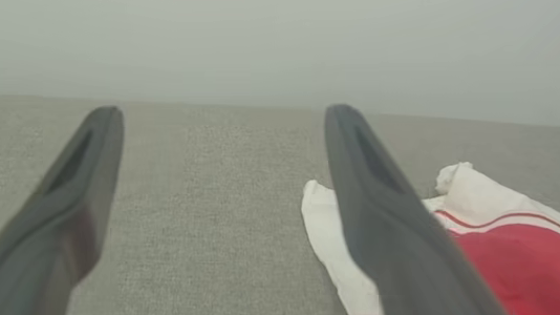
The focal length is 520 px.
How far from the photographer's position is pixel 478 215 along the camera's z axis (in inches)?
13.52

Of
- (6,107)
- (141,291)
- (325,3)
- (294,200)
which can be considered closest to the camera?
(141,291)

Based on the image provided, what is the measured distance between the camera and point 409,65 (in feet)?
2.210

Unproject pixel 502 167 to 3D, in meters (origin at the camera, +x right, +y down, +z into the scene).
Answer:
(0.186, 0.007, 0.450)

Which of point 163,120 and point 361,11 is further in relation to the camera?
point 361,11

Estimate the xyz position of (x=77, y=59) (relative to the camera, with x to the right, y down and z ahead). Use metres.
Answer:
(-0.254, -0.122, 0.619)

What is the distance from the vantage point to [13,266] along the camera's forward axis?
0.225ft

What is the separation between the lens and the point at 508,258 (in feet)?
0.998

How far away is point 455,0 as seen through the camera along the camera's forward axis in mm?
630

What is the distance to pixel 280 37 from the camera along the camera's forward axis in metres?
0.631

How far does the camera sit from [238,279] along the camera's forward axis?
31.1 centimetres

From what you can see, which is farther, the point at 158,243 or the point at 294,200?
the point at 294,200

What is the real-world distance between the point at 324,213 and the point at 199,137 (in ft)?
0.446

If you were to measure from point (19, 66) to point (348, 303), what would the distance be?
51.7 cm

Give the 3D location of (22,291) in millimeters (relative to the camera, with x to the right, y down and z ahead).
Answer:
(-33, 17, 67)

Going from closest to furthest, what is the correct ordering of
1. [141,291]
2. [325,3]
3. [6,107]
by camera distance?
[141,291], [6,107], [325,3]

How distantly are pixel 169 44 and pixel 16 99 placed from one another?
0.668ft

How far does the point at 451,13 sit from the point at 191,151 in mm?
401

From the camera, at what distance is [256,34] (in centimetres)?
62.5

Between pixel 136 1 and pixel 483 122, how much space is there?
0.405 metres

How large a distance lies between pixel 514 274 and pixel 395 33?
40.7 centimetres

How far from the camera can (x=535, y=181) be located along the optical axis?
43.5cm

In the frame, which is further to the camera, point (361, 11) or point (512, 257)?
point (361, 11)
